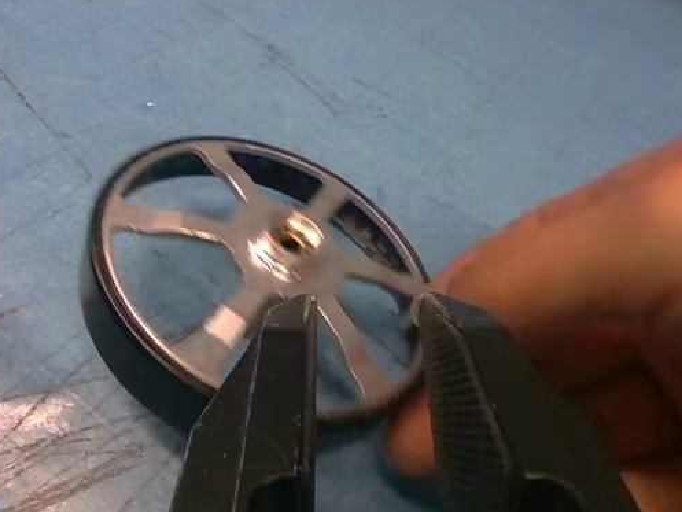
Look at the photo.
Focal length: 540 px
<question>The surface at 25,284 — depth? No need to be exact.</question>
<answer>13cm.</answer>
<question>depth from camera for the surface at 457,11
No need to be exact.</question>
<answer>27cm.</answer>
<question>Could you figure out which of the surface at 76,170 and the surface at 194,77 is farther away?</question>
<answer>The surface at 194,77.</answer>
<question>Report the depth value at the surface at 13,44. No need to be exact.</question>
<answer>18cm.</answer>
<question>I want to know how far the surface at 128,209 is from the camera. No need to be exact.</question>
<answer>12cm.</answer>
